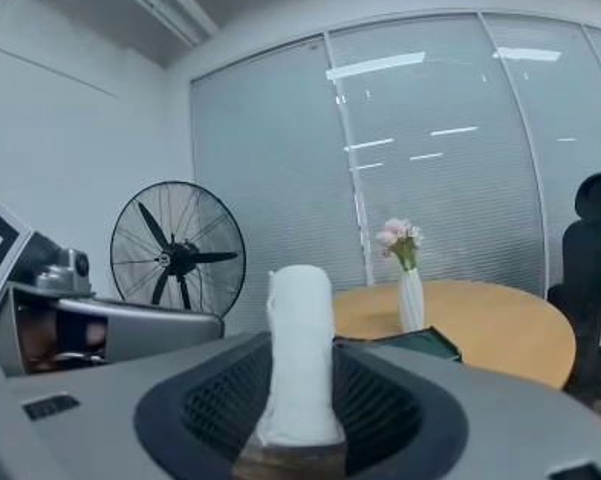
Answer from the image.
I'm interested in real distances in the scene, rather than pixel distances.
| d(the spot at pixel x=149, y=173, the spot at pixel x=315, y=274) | 179 cm |
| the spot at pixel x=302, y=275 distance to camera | 13 cm |
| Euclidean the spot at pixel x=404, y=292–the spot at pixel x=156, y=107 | 211 cm |
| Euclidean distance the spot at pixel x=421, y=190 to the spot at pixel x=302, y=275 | 130 cm |
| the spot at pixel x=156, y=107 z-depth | 152 cm |
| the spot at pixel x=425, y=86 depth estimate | 113 cm |
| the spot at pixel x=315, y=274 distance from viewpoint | 13 cm |
